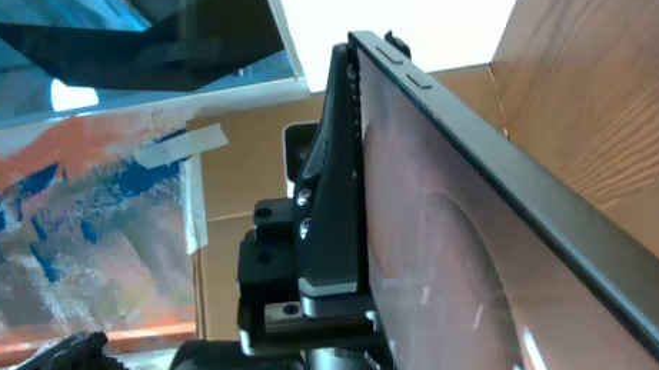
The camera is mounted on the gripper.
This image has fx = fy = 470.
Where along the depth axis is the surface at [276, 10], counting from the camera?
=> Around 27.0 in.
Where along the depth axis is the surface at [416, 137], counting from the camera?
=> Around 4.3 in.
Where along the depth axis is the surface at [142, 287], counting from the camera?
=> Around 31.4 in.
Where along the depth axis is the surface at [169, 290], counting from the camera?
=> Around 31.3 in.
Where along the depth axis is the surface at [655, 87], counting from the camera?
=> Around 16.4 in.
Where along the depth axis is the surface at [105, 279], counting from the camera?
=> Around 31.6 in.
